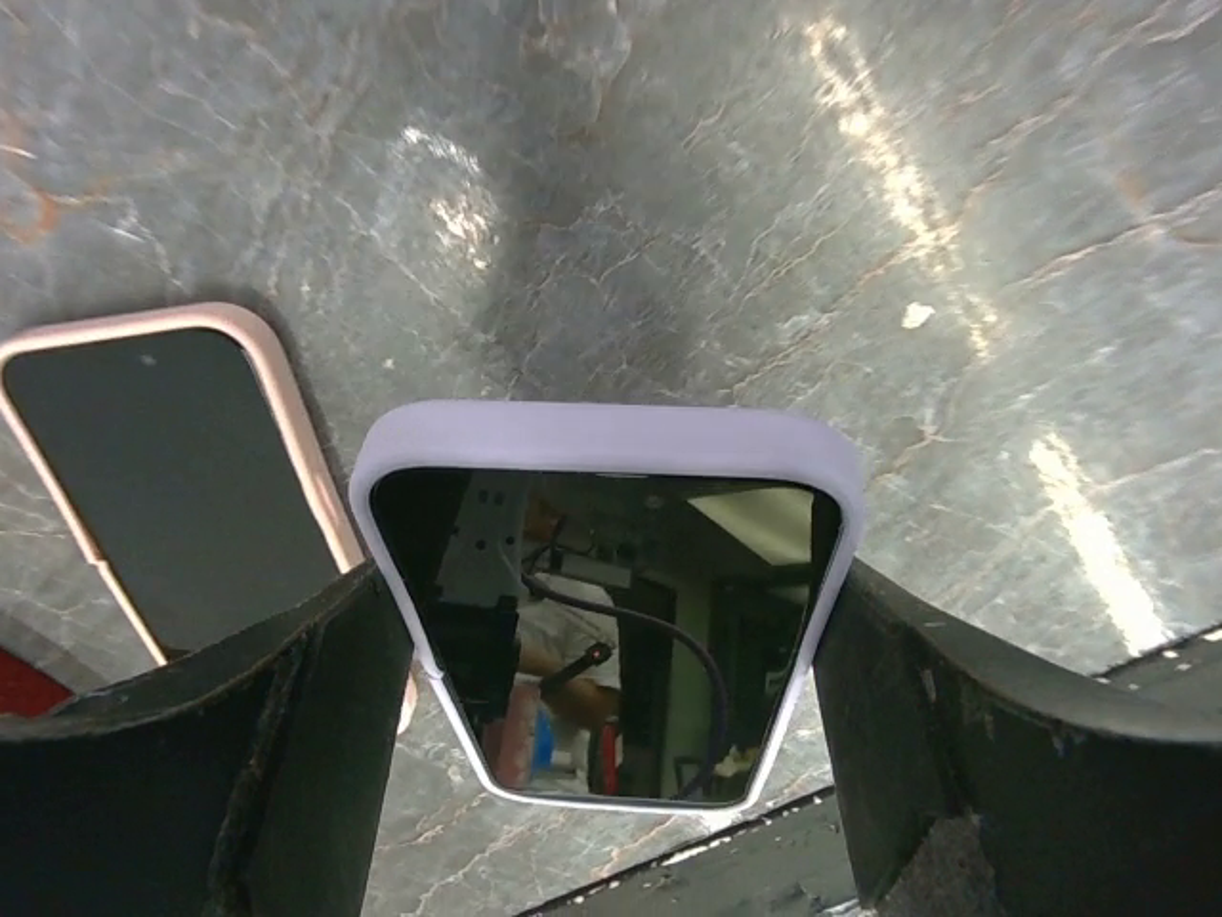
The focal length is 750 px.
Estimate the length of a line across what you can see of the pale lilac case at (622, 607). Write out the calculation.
Real size ≈ 7.2 cm
Edges: (396, 600), (827, 615)
Apparent size = sqrt((827 - 396)^2 + (615 - 600)^2) = 431 px
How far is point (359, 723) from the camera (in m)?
0.108
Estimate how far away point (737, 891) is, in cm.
30.9
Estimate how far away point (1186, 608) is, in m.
0.235
